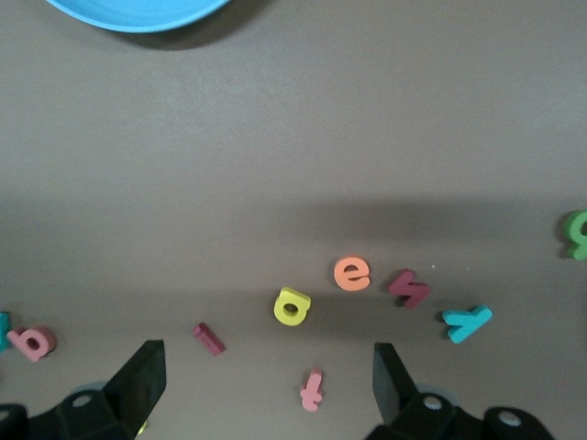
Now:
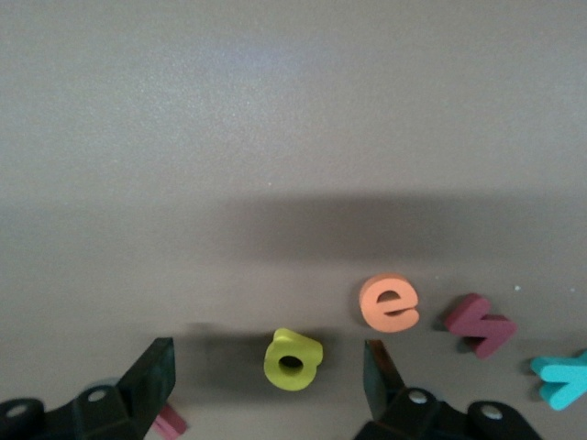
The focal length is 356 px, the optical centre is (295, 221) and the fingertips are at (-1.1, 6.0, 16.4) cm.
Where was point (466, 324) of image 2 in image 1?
[399, 287]
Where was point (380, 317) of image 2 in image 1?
[345, 281]
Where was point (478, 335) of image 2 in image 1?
[407, 295]
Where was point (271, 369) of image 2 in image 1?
[278, 312]
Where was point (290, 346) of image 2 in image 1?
[290, 298]
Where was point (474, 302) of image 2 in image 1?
[405, 274]
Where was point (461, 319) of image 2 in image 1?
[396, 284]
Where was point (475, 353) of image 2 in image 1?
[405, 306]
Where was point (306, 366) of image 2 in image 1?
[300, 310]
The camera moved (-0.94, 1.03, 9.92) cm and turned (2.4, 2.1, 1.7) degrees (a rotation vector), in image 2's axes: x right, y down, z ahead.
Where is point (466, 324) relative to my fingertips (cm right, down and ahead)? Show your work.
In image 1: (399, 287)
Lens distortion: small
Without the rotation = (399, 287) rotated by (-2.4, -2.1, -1.7) degrees = (388, 299)
Parallax in x = 388 - 466 = -78 px
Pixels from centre = 388 - 295 = 93 px
Depth = (focal length * move right - pixels from centre * move ahead) / parallax = (356 * (-0.94) - 93 * 9.92) / (-78) = (-334.64 - 922.56) / (-78) = -1257.2 / (-78) = 16.1 cm
Right of the camera = (x - centre x) * depth / focal length = (466 - 295) * 16.1 / 356 = 7.7 cm
Down from the camera = (y - centre y) * depth / focal length = (324 - 221) * 16.1 / 356 = 4.7 cm
From the fingertips = (right, down, depth) - fingertips = (7.7, 4.7, 16.1) - (-1.1, 6.0, 16.4) = (8.8, -1.3, -0.3) cm
Between the fingers? no
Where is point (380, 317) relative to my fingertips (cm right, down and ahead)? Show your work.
In image 1: (345, 281)
Lens distortion: small
Without the rotation = (345, 281) rotated by (-2.4, -2.1, -1.7) degrees = (334, 295)
Parallax in x = 334 - 380 = -46 px
Pixels from centre = 334 - 295 = 39 px
Depth = (focal length * move right - pixels from centre * move ahead) / parallax = (356 * (-0.94) - 39 * 9.92) / (-46) = (-334.64 - 386.88) / (-46) = -721.52 / (-46) = 15.7 cm
Right of the camera = (x - centre x) * depth / focal length = (380 - 295) * 15.7 / 356 = 3.7 cm
Down from the camera = (y - centre y) * depth / focal length = (317 - 221) * 15.7 / 356 = 4.2 cm
From the fingertips = (right, down, depth) - fingertips = (3.7, 4.2, 15.7) - (-1.1, 6.0, 16.4) = (4.8, -1.8, -0.7) cm
Between the fingers? maybe
